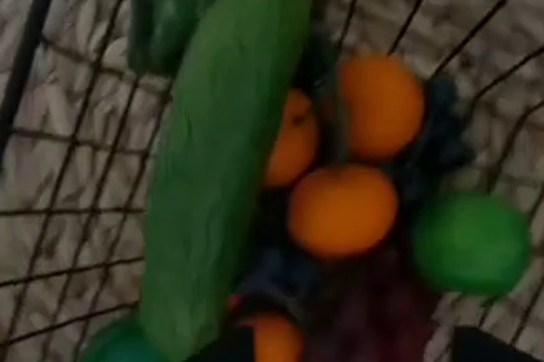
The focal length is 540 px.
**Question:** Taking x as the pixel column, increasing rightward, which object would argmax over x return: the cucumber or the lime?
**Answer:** The lime.

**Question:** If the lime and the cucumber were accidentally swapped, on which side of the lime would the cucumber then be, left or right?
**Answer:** Right.

